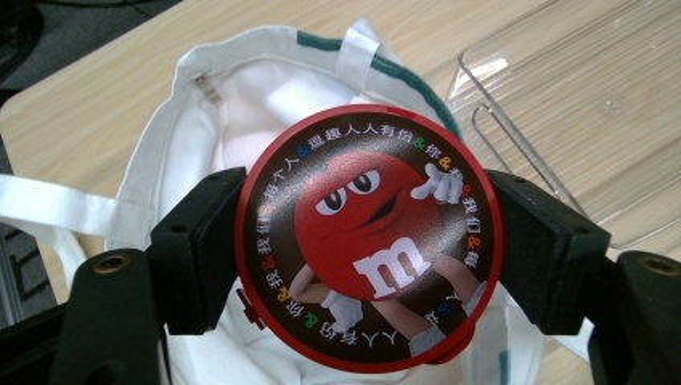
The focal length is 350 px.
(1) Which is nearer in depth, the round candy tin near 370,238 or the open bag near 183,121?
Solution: round candy tin
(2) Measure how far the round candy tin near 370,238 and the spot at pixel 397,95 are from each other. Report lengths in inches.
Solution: 7.1
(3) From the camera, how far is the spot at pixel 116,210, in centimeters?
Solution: 21.3
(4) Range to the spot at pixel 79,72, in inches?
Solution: 14.1
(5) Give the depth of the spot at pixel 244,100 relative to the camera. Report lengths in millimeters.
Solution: 296
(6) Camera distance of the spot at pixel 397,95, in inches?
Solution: 9.4
